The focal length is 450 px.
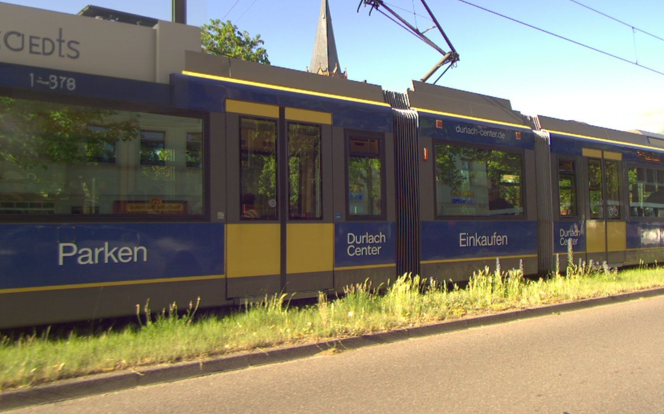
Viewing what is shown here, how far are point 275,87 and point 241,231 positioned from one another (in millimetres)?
1856

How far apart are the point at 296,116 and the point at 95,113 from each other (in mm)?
3127

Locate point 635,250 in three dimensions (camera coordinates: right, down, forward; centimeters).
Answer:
(692, 96, 1065)

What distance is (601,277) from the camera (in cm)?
845

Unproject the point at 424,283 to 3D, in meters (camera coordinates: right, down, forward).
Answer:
(1.46, 1.18, 7.28)

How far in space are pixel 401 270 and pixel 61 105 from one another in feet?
17.9

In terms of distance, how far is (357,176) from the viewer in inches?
257

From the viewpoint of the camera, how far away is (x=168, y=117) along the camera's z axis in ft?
16.7

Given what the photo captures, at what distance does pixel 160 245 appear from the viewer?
501 centimetres

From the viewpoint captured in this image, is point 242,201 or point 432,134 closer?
point 242,201

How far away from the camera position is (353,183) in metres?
6.44

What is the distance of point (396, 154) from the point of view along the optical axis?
6962 mm

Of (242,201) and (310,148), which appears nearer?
(242,201)

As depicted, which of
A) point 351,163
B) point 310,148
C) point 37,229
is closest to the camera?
point 37,229

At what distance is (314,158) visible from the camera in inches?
242

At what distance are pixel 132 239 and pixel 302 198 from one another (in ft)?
7.20

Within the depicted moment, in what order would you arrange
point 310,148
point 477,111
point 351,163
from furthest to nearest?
point 477,111, point 351,163, point 310,148

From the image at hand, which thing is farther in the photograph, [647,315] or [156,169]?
[647,315]

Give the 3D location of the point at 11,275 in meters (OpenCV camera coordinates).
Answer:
(-3.10, 0.64, 4.27)

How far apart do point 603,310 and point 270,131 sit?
5935 millimetres

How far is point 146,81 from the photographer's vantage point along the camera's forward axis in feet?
16.3

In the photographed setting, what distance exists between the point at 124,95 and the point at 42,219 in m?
1.51

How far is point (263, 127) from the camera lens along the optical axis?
8138 mm
